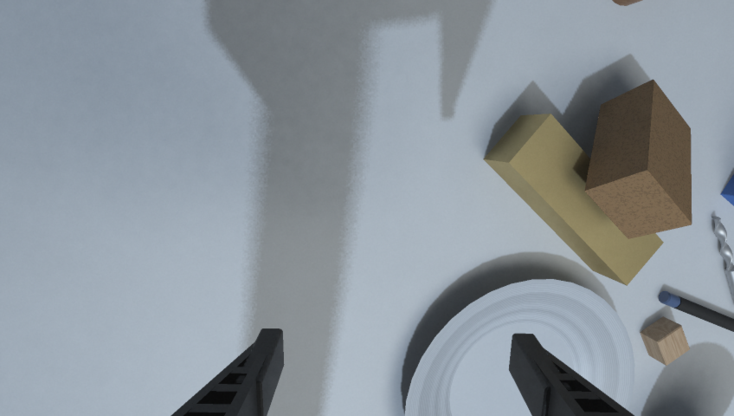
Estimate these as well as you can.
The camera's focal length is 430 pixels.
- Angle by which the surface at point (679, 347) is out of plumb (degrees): 90
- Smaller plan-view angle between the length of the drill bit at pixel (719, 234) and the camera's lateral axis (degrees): 63
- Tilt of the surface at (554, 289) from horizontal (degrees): 24
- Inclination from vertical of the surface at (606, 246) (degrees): 90
